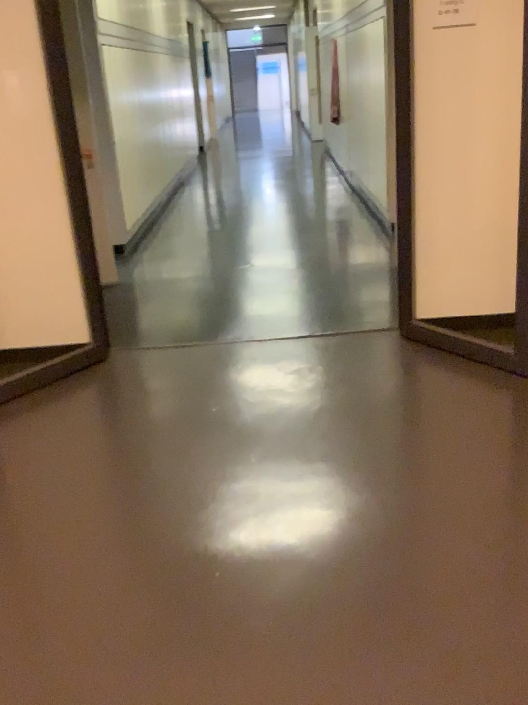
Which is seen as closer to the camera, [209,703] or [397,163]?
[209,703]

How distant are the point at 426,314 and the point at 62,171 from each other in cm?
212

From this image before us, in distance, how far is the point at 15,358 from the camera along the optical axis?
4.34 m

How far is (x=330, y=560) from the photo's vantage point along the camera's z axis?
8.07ft

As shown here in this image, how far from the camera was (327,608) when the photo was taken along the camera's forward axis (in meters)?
2.25

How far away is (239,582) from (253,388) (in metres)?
1.54

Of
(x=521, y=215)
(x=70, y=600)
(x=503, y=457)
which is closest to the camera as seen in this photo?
(x=70, y=600)

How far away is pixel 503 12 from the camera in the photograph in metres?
3.83

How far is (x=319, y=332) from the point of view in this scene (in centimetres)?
452

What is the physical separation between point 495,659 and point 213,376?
7.38 ft

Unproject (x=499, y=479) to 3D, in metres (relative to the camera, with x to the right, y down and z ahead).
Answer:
(0.84, 0.46, 2.85)

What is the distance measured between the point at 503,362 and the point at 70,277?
2.31m

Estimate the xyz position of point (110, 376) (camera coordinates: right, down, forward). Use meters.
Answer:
(-0.80, 0.13, 4.09)

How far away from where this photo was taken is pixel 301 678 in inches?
78.9

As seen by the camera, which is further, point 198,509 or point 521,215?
point 521,215

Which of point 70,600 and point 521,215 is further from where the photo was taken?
point 521,215

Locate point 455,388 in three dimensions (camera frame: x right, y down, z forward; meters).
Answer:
(0.88, 0.16, 3.65)

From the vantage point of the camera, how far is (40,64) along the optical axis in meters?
3.85

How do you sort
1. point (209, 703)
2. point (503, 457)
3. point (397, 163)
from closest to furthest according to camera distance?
point (209, 703) < point (503, 457) < point (397, 163)

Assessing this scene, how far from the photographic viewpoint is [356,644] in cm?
210

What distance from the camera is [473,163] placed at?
160 inches

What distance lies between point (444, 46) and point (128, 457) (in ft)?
8.23

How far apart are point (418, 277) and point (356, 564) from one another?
2.21 metres
